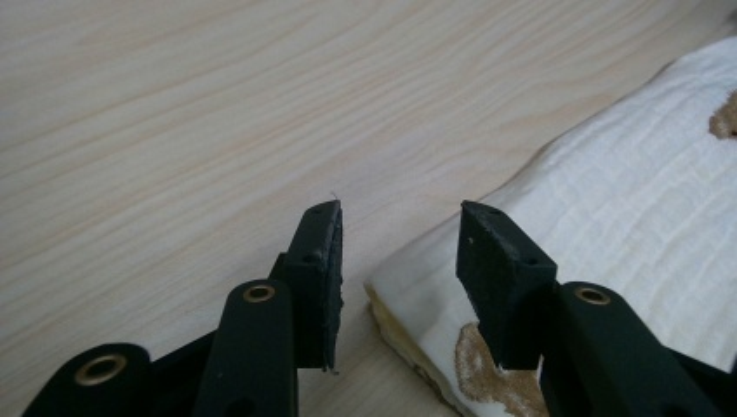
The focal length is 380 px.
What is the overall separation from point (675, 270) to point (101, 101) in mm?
251

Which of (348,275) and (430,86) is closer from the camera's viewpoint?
(348,275)

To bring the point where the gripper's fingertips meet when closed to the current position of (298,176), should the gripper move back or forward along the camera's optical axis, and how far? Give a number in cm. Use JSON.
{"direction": "forward", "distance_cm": 4.1}

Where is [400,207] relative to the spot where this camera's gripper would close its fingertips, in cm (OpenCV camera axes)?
(0.3, -0.8, 3.8)

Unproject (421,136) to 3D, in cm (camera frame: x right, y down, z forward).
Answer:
(2.4, -3.3, 17.0)

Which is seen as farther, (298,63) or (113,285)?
(298,63)

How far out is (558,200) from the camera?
15.8 centimetres

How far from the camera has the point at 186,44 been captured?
0.189 meters

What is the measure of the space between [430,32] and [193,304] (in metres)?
0.180

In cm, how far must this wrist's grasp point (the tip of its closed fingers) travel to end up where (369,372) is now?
4.7

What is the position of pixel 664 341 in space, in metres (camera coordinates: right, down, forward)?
(0.104, 0.047, 0.132)

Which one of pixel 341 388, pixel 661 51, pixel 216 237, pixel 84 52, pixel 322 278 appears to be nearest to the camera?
pixel 322 278

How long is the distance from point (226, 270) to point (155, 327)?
1.11 inches

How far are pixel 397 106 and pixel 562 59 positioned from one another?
102mm

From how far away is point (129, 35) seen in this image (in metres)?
0.190

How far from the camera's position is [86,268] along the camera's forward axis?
13.0cm

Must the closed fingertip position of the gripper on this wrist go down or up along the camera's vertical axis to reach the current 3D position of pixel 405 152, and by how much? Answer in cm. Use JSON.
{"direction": "up", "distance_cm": 3.2}

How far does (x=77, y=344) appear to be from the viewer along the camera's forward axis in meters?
0.119

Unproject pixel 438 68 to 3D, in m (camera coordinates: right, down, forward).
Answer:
(0.036, -0.072, 0.194)

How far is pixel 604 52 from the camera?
8.29 inches

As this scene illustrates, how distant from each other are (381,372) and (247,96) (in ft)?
0.435

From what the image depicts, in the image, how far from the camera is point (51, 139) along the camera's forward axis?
155 mm

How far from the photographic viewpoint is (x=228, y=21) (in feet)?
0.657

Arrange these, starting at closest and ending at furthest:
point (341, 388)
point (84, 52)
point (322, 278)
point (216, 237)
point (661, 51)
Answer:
point (322, 278)
point (341, 388)
point (216, 237)
point (84, 52)
point (661, 51)

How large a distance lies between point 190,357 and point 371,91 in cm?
14.7

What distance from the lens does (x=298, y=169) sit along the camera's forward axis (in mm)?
157

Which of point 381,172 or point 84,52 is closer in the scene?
point 381,172
